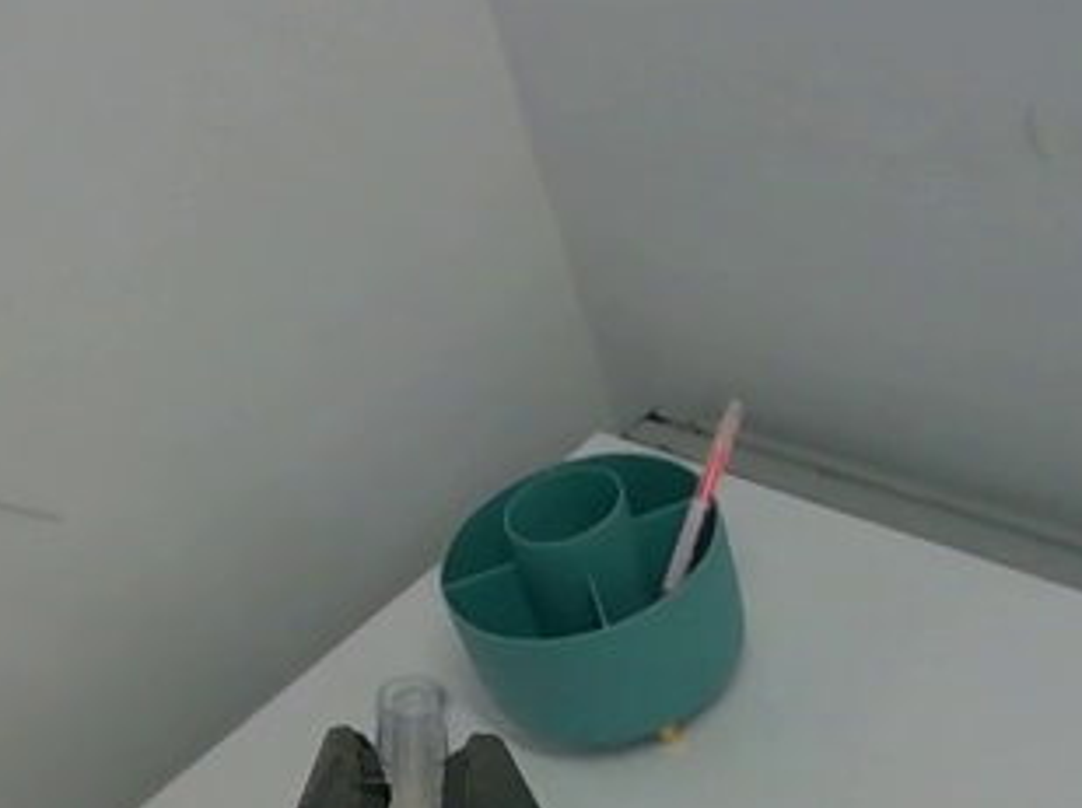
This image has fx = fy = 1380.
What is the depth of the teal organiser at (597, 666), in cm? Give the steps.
True span: about 14.8 cm
Edge pixels: (546, 469), (659, 732)
Apparent span = sqrt((659 - 546)^2 + (732 - 469)^2) = 286 px
Depth = focal length * true span / apparent span = 1380 * 14.8 / 286 = 71.4 cm
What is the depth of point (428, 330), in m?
0.942
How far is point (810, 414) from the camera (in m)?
0.897
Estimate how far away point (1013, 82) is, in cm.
64.6
